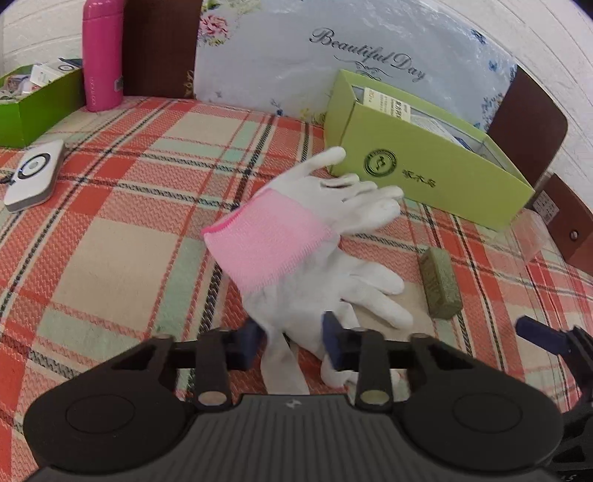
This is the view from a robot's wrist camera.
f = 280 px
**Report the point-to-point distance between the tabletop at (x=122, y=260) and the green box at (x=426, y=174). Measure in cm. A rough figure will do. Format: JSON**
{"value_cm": 30}

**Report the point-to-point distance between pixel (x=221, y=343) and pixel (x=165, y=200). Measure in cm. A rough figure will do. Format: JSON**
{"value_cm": 17}

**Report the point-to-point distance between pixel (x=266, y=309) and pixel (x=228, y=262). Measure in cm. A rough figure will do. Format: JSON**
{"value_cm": 4}

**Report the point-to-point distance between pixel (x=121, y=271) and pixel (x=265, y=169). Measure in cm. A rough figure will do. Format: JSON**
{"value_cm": 17}

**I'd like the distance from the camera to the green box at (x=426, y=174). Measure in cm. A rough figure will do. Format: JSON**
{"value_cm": 27}

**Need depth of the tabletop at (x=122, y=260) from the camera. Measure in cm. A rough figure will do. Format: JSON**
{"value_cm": 17}

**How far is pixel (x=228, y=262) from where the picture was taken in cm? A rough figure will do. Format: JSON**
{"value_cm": 16}

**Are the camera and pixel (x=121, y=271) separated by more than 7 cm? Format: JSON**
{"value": true}

